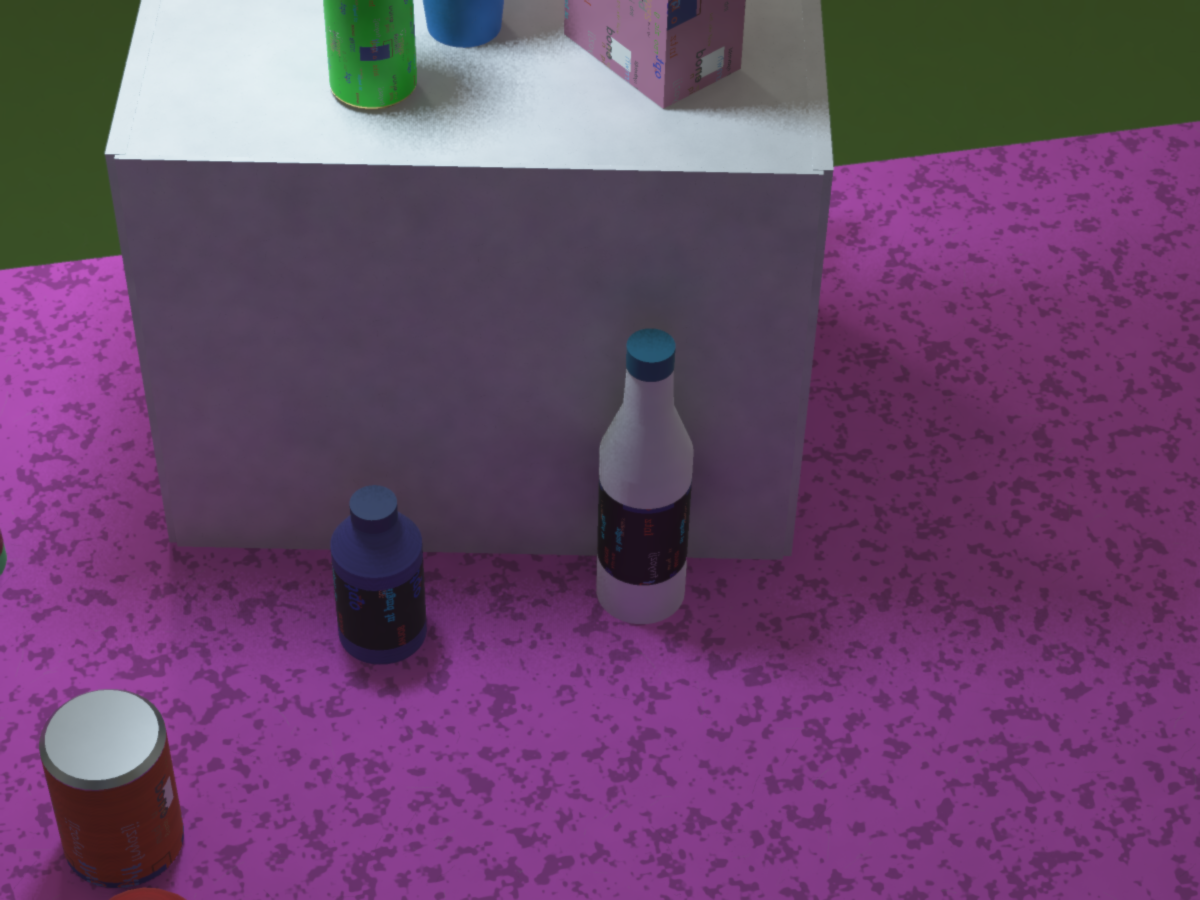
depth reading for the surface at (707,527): 1.68 meters
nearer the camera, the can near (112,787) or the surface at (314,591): the can near (112,787)
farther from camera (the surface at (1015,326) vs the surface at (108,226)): the surface at (108,226)
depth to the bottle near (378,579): 1.57 meters
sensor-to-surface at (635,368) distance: 1.51 meters
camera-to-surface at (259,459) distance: 1.64 meters
